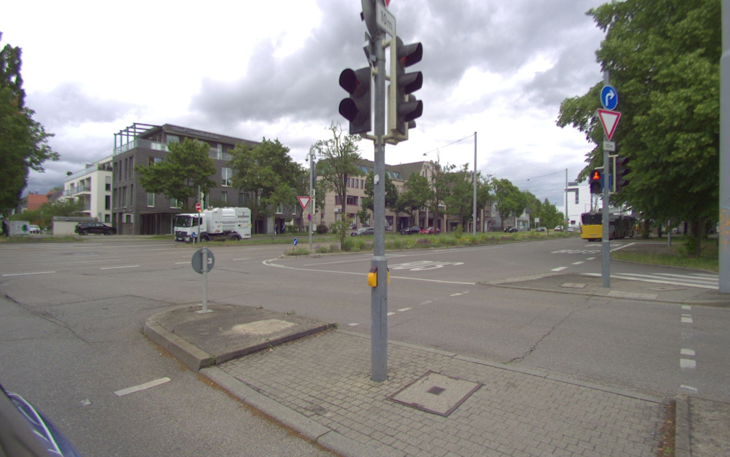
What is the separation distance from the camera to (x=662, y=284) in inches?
347

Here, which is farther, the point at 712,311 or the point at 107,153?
the point at 107,153

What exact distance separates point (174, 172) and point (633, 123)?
1563 inches

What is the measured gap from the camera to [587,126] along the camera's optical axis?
60.5ft

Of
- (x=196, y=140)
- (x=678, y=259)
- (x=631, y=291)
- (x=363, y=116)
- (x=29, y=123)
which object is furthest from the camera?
(x=196, y=140)

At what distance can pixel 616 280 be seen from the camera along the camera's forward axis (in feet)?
31.5

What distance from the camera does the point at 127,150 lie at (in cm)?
5025

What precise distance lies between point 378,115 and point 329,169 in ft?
118

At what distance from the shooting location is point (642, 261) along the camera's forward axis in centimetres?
1463

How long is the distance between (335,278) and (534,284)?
4.88m

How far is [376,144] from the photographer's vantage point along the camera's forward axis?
389 cm

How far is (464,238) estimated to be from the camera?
37.2 meters

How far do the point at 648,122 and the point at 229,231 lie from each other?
30.0 m

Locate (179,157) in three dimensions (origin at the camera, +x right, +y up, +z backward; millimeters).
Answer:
(-19295, 7134, -41089)

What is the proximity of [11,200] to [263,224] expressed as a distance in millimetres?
30067

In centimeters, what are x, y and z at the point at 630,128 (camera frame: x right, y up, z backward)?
(1119, 410, -1692)

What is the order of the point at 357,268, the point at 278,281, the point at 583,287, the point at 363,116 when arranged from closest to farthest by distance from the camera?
the point at 363,116
the point at 583,287
the point at 278,281
the point at 357,268

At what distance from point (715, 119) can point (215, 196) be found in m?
51.2

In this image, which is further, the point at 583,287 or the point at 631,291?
the point at 583,287

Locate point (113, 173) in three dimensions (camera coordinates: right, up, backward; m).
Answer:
(-39.00, 8.20, -60.91)

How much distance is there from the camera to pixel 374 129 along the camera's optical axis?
3.85 metres

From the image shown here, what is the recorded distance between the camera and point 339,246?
25.3 meters

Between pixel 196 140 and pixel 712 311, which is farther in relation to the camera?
pixel 196 140
